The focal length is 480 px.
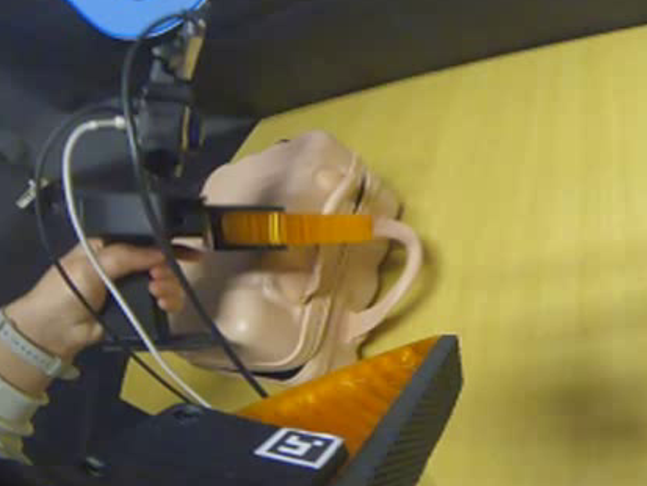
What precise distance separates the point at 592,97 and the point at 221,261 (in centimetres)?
46.9

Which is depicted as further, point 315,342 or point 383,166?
point 383,166

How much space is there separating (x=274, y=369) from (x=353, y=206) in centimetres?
19.6

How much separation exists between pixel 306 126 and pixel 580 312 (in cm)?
68.1

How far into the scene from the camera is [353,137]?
0.760m

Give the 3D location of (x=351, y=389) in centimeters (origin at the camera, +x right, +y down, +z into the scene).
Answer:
(0.4, 4.6, 12.9)

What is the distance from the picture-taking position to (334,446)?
3.61 inches

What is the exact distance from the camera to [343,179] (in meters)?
0.461

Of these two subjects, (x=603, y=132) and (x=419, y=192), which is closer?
(x=603, y=132)

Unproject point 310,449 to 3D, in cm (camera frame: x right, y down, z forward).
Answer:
(-0.9, 4.8, 9.1)

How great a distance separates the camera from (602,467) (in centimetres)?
25.7

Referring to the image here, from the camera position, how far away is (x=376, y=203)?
50.1cm

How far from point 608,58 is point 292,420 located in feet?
2.052

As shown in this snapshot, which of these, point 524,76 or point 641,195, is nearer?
point 641,195

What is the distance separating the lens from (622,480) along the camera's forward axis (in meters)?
0.241

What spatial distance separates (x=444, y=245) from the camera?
48.7cm

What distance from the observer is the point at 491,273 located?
0.425m

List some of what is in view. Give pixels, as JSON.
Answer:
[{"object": "cable", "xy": [68, 190]}]
